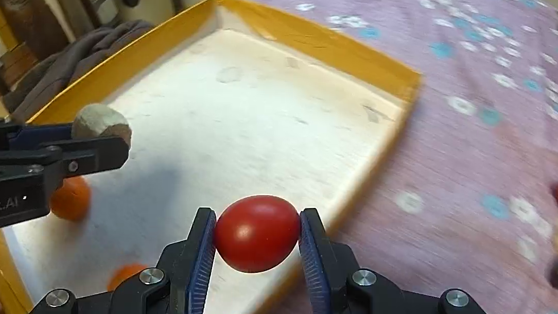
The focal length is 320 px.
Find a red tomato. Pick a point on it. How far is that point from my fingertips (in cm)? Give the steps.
Where the fingertips would meet: at (256, 222), depth: about 12.9 cm
Red tomato: at (257, 231), depth: about 10.2 cm
Forward = object depth - fingertip depth = 10.2 - 12.9 = -2.7 cm
Right of the fingertips: about 0.0 cm
Down from the fingertips: about -0.4 cm
Distance = sqrt(forward^2 + right^2 + down^2) = sqrt((-2.7)^2 + 0.0^2 + (-0.4)^2) = 2.7 cm
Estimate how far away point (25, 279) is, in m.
0.17
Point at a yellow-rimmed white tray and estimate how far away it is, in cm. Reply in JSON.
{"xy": [240, 99], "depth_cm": 26.8}
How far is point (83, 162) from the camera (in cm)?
13.6
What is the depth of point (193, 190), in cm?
21.6
